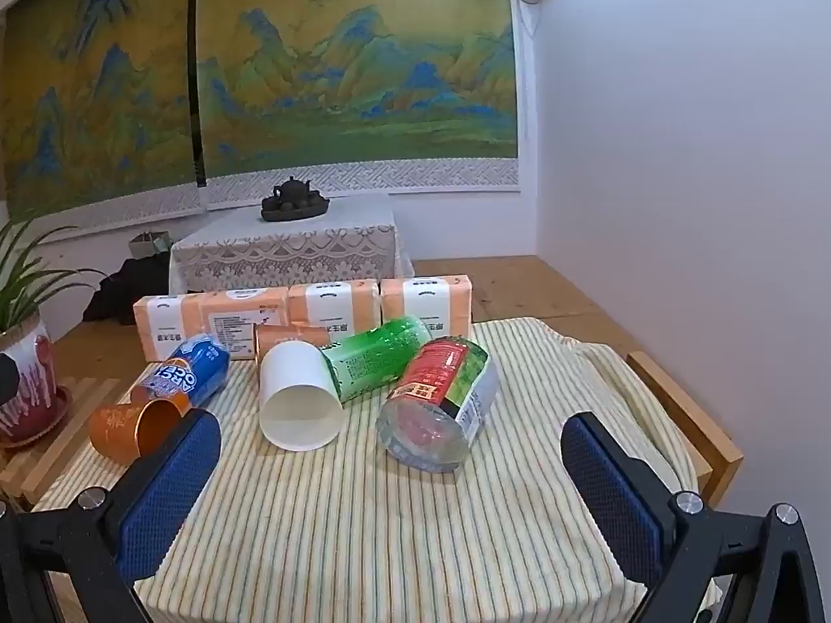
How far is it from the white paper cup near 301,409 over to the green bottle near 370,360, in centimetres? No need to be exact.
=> 10
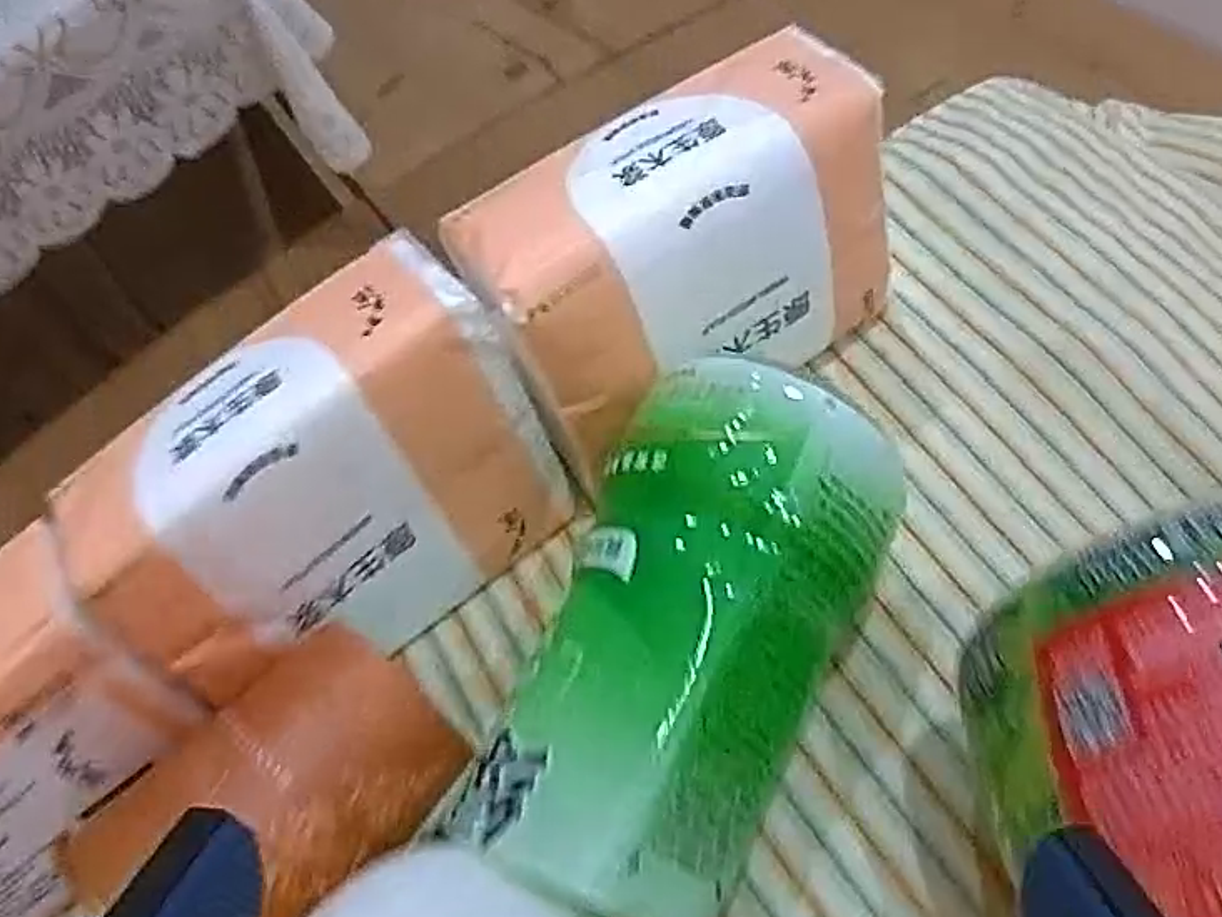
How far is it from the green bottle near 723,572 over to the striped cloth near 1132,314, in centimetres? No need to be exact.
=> 17
